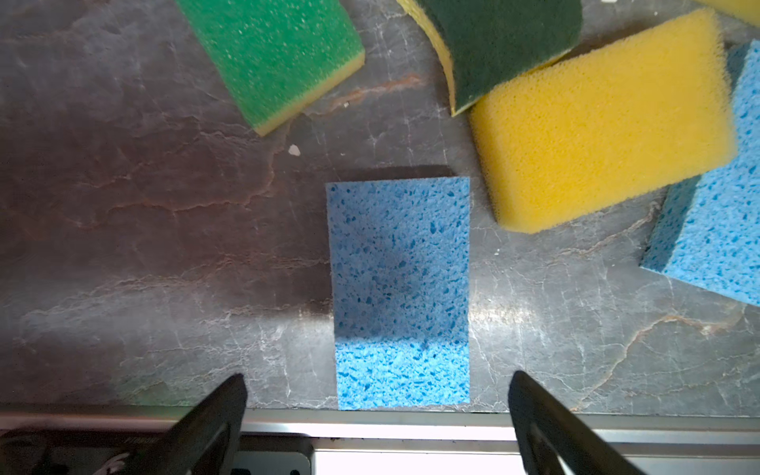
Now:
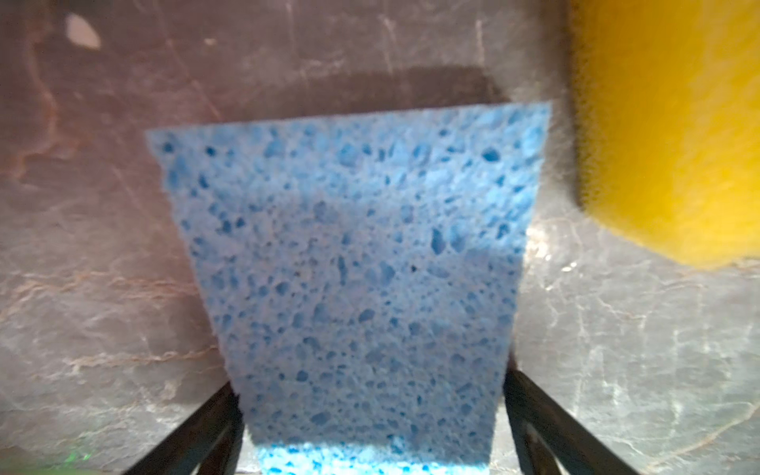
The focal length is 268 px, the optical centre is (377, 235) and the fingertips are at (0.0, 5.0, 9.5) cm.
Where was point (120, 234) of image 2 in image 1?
[282, 232]
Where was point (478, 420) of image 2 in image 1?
[459, 332]
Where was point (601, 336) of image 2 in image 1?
[523, 295]
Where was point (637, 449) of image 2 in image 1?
[567, 385]
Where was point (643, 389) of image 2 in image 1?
[556, 333]
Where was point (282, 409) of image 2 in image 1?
[355, 323]
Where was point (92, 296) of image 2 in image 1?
[256, 267]
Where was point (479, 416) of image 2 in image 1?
[459, 329]
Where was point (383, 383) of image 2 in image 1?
[409, 305]
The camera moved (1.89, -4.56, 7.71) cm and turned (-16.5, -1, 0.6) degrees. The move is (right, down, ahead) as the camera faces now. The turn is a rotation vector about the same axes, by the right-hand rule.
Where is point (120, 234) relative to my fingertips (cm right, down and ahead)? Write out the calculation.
Match in image 1: (282, 232)
Lens distortion: small
With the camera's turn undone = (282, 232) rotated by (16.5, 1, -0.6) degrees = (283, 154)
Disparity in x = 283 - 120 = 163 px
Pixels from centre = 283 - 377 = -94 px
Depth = (focal length * move right - pixels from centre * move ahead) / disparity = (268 * 1.89 - (-94) * 7.71) / 163 = (506.52 - (-724.74)) / 163 = 1231.26 / 163 = 7.6 cm
Right of the camera = (x - centre x) * depth / focal length = (120 - 377) * 7.6 / 268 = -7.3 cm
Down from the camera = (y - centre y) * depth / focal length = (234 - 235) * 7.6 / 268 = 0.0 cm
Offset = (right, down, depth) - fingertips = (-7.3, 0.0, 7.6) - (0.0, 5.0, 9.5) = (-7.3, -5.0, -1.9) cm
Between the fingers? no
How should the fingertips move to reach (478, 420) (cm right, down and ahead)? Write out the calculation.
Match in image 1: (459, 332)
Lens distortion: small
With the camera's turn undone = (459, 332) rotated by (16.5, 1, -0.6) degrees = (460, 250)
Disparity in y = 250 - 420 = -170 px
Pixels from centre = 250 - 235 = 15 px
Depth = (focal length * move down - pixels from centre * move ahead) / disparity = (268 * (-4.56) - 15 * 7.71) / (-170) = (-1222.08 - 115.65) / (-170) = -1337.73 / (-170) = 7.9 cm
Right of the camera ~ 3.0 cm
Down from the camera ~ 5.1 cm
Offset = (right, down, depth) - fingertips = (3.0, 5.1, 7.9) - (0.0, 5.0, 9.5) = (3.0, 0.1, -1.6) cm
Between the fingers? maybe
